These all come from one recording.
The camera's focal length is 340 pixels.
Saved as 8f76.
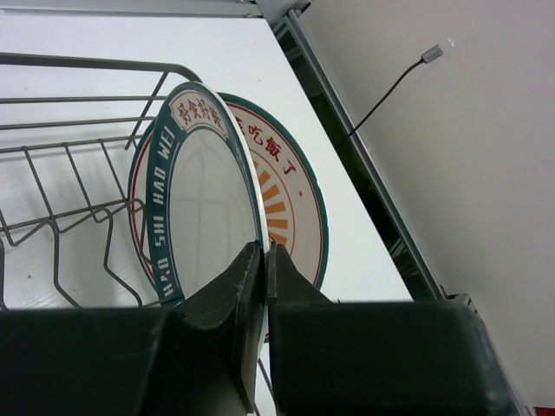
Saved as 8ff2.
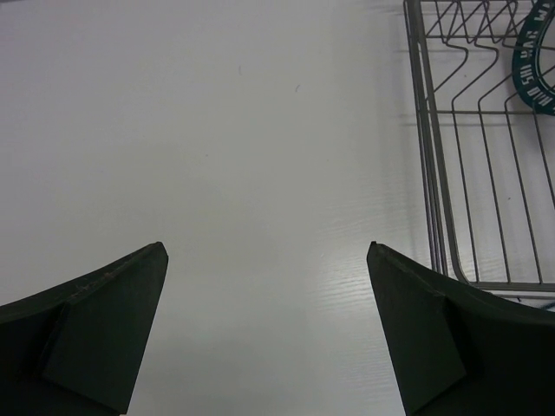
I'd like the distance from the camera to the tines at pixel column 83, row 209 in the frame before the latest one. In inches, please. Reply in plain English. About 12.1 inches from the camera.
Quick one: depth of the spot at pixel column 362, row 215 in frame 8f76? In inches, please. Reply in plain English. I'd estimate 23.8 inches.
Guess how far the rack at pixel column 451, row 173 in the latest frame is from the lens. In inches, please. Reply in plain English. The rack at pixel column 451, row 173 in the latest frame sits about 15.2 inches away.
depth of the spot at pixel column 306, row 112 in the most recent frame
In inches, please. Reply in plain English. It's 16.5 inches away.
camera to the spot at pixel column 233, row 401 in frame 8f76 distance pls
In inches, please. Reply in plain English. The camera is 2.9 inches from the spot at pixel column 233, row 401 in frame 8f76.
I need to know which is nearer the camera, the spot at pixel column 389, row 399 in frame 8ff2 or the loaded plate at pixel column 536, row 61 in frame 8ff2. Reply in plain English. The nearer one is the spot at pixel column 389, row 399 in frame 8ff2.
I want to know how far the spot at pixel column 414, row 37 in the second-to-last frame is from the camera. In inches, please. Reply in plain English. I'd estimate 25.7 inches.
